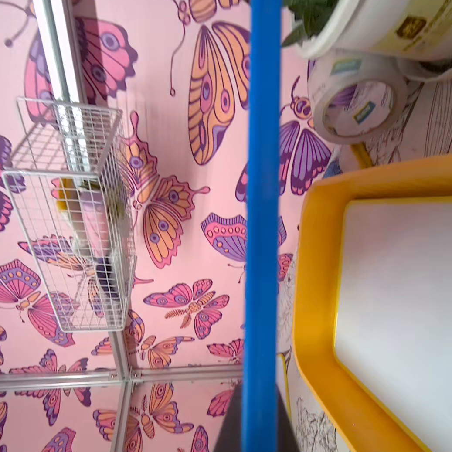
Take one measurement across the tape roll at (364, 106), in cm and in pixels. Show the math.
True size ≈ 10.6 cm
Opposite edges: (309, 93), (404, 104)
Size in the image = sqrt((404 - 309)^2 + (104 - 93)^2) = 96 px
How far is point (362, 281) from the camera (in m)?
0.372
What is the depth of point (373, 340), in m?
0.347
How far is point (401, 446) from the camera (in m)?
0.278
